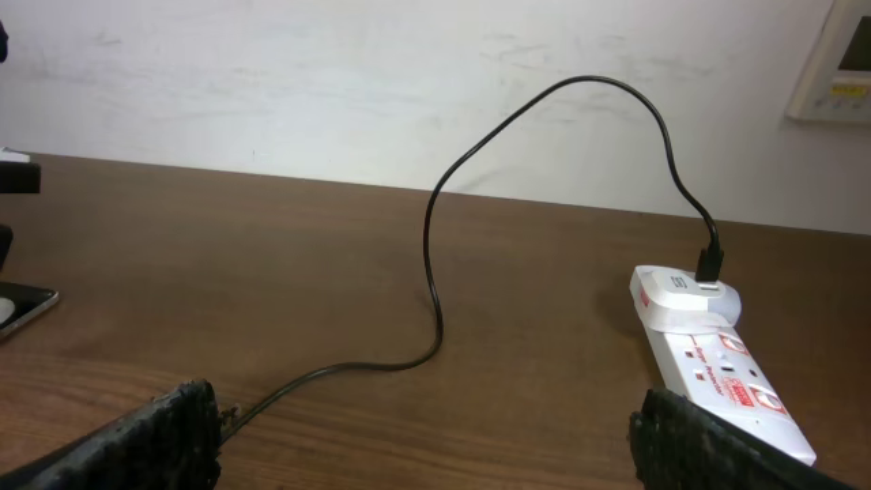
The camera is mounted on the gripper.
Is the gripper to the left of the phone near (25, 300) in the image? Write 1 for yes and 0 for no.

0

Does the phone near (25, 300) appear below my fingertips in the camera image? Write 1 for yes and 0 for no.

0

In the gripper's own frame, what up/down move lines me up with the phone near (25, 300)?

0.127 m down

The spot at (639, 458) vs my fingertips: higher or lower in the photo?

lower

